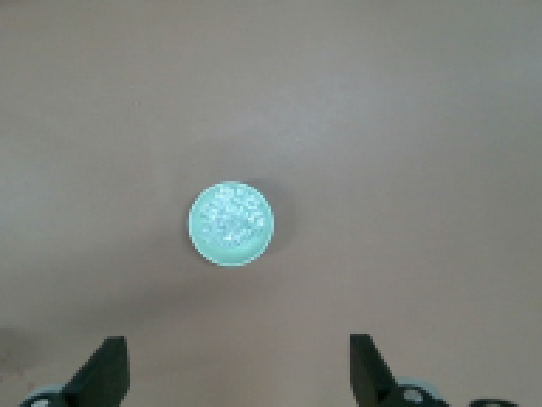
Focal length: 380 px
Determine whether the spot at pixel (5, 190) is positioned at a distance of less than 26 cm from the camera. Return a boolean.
false
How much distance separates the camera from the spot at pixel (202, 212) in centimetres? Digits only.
61.7
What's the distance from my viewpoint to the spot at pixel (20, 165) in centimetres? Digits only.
62.3
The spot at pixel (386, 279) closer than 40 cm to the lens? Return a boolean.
false
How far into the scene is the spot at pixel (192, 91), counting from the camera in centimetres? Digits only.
62.7
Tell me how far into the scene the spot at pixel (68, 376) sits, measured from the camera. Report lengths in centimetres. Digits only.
66.0
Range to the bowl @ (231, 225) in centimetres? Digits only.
62.4
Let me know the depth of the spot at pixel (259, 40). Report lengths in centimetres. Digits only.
62.5
